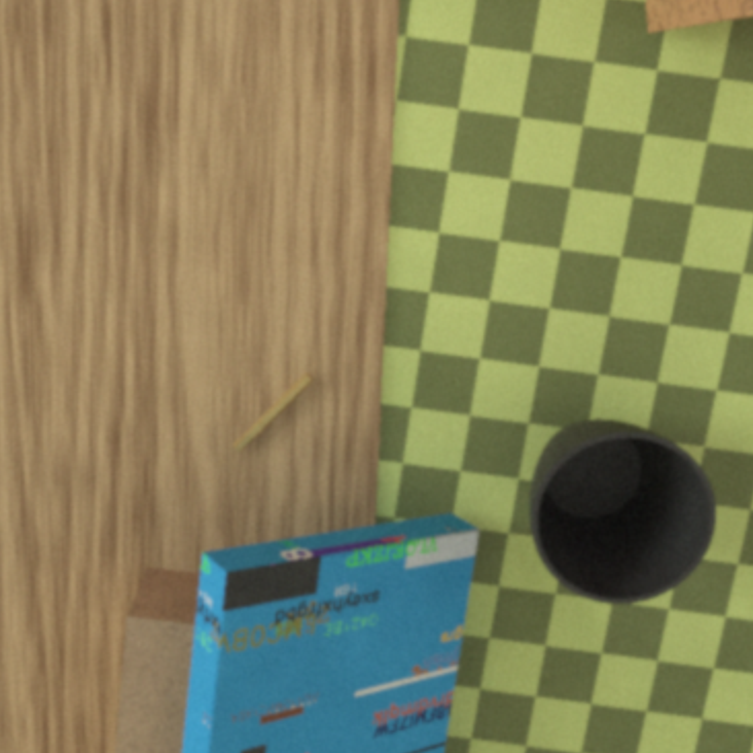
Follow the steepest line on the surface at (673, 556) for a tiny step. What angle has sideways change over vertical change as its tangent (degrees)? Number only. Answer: 8
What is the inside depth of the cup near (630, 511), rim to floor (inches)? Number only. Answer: 1.5
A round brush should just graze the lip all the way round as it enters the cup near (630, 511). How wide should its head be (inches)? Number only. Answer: 1.8
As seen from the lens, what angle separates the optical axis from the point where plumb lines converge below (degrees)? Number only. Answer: 15
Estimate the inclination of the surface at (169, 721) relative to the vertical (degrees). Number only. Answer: 90
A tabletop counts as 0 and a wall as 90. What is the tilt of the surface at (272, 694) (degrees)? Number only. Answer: 35
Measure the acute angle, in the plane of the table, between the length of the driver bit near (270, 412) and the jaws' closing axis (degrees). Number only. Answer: 45
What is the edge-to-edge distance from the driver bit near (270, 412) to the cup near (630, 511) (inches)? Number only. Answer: 2.8
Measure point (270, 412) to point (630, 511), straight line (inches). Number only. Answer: 4.5
